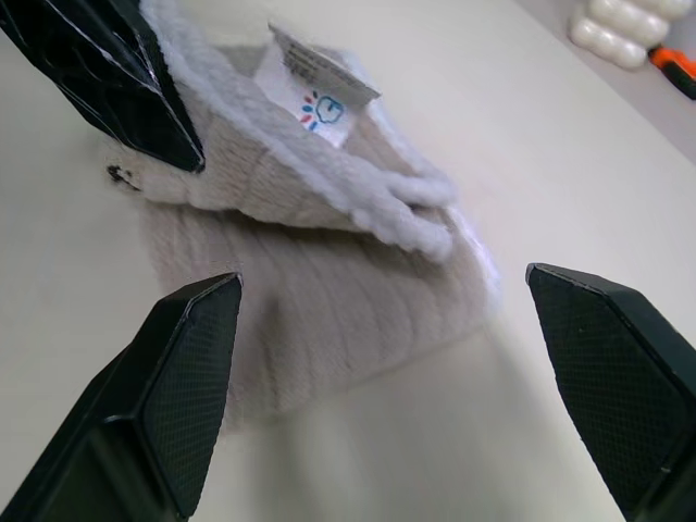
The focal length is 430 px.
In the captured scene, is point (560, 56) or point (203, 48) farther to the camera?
point (560, 56)

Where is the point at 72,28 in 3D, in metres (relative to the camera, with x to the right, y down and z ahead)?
(-0.061, -0.052, 0.095)

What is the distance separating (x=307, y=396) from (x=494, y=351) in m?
0.073

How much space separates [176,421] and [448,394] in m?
0.101

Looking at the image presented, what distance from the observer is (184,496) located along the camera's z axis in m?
0.067

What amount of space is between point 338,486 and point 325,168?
0.089 metres

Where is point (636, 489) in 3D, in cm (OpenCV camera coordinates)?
(4.5, 3.5, 6.5)

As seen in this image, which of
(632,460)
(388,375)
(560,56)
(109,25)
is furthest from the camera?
(560,56)

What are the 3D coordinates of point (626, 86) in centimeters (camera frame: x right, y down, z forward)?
(28.0, -17.2, 41.7)

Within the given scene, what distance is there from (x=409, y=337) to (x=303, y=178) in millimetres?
70

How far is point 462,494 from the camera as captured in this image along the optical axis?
12.6 centimetres

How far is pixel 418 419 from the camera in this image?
0.448ft

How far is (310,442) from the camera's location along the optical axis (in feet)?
0.411

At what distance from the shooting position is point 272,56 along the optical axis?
150mm

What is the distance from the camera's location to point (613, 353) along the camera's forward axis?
70 mm

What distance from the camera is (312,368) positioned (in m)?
0.136

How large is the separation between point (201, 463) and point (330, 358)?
0.068 m

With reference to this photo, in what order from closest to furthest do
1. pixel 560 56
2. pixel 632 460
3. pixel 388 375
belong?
pixel 632 460
pixel 388 375
pixel 560 56

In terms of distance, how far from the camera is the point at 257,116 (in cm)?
10.8

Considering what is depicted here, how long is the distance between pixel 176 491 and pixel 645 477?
71 mm

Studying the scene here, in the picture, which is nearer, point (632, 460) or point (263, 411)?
point (632, 460)

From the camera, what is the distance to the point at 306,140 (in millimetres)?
112
